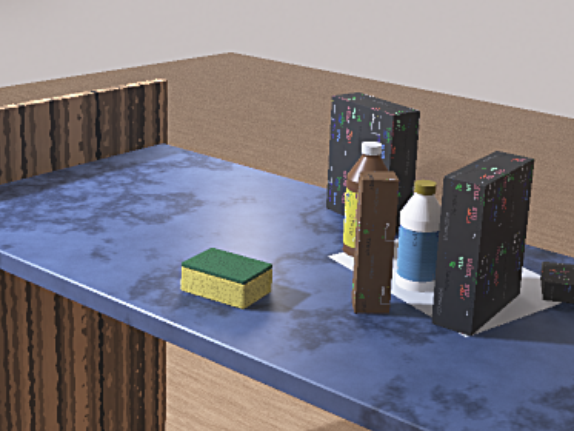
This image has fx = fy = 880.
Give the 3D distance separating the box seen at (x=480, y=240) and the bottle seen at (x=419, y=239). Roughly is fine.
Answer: 148 mm.
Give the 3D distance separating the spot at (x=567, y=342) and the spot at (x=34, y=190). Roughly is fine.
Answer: 946 mm.
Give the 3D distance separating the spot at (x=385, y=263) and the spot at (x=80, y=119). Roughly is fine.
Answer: 798 mm.
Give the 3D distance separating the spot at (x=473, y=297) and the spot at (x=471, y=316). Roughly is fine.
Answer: 25 mm.
